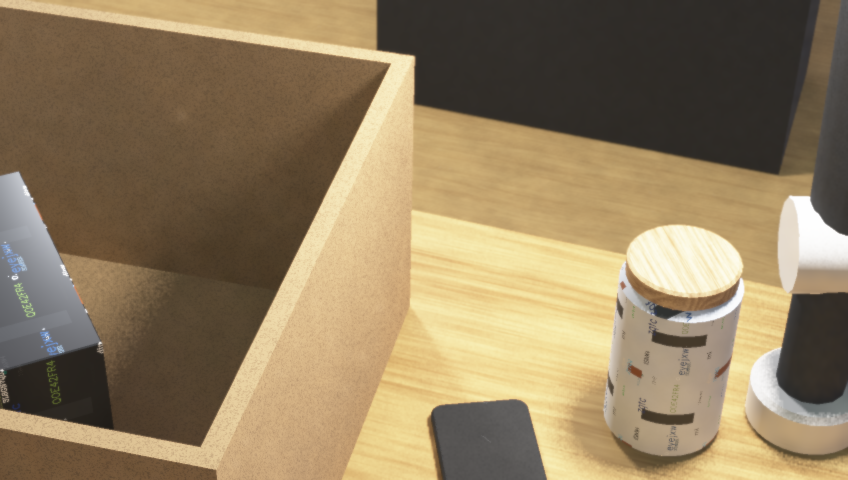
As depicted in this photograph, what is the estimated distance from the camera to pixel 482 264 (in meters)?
1.29

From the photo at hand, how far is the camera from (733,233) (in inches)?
97.77

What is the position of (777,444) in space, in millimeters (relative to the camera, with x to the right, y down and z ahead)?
(243, 140, 1130)

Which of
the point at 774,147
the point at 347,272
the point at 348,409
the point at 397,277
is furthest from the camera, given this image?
the point at 774,147

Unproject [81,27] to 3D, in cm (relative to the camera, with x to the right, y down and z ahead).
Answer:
(-23.9, -14.8, 115.0)

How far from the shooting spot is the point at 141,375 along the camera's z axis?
1177 millimetres

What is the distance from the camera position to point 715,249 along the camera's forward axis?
1073 mm

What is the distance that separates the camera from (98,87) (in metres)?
1.18

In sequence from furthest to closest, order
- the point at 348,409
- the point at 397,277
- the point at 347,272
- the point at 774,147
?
the point at 774,147, the point at 397,277, the point at 348,409, the point at 347,272

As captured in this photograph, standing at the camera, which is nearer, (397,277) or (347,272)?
(347,272)

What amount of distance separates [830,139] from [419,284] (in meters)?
0.37

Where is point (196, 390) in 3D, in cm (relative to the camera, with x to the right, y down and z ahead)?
(-16.1, 10.7, 116.6)

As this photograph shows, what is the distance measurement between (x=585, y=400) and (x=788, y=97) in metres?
1.45

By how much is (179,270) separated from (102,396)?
293mm

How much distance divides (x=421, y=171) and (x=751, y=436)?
149.1 cm

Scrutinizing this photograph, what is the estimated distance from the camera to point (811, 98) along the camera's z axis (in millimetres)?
2785

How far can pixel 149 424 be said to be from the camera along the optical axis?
3.733 ft

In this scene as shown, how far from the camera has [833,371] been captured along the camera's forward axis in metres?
1.10

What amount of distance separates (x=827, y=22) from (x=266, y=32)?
101.4 cm

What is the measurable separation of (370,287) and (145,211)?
0.23m

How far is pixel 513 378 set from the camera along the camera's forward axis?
3.891ft

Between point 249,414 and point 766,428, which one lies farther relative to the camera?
point 766,428

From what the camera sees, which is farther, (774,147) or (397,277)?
(774,147)
